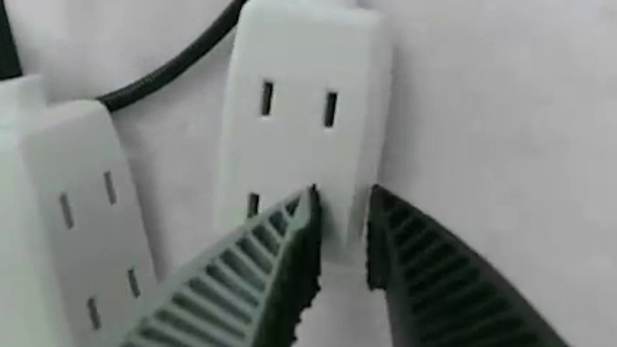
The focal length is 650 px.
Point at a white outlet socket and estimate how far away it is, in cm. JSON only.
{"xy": [302, 84], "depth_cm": 11.9}
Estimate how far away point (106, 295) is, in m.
0.14
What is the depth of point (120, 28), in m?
0.14
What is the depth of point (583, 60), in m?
0.13
